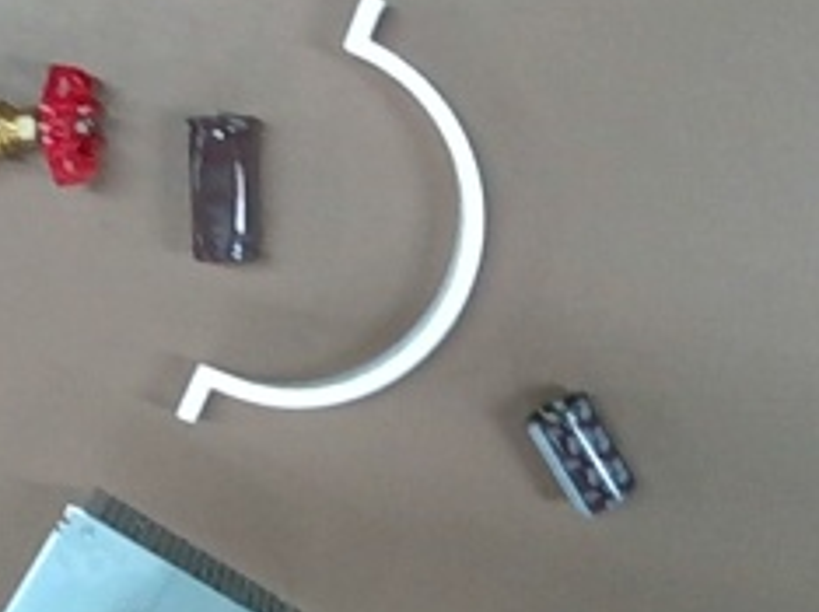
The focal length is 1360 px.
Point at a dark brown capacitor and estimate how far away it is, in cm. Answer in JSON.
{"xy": [222, 187], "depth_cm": 57.5}
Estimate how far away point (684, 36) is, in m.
0.581
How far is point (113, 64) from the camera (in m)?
0.594
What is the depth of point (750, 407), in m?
0.603
